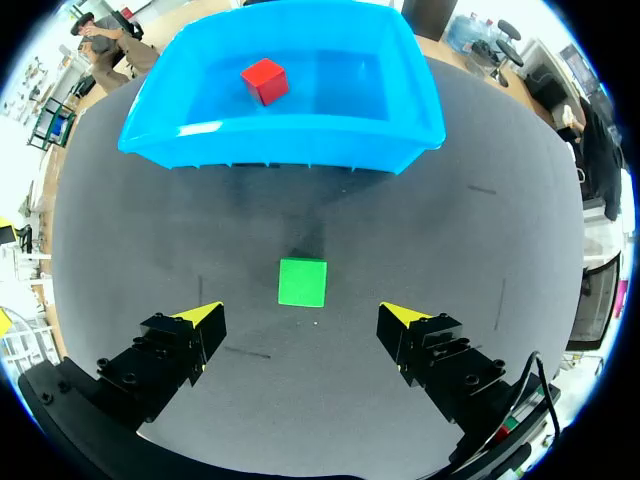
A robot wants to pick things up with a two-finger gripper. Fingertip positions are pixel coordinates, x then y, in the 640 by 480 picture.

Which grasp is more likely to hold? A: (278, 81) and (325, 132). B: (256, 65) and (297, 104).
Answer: B

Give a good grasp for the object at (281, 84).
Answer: [[243, 102], [290, 73]]

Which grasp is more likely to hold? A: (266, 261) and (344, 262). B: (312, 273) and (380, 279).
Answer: A

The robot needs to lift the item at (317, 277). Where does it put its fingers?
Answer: [[271, 276], [339, 279]]

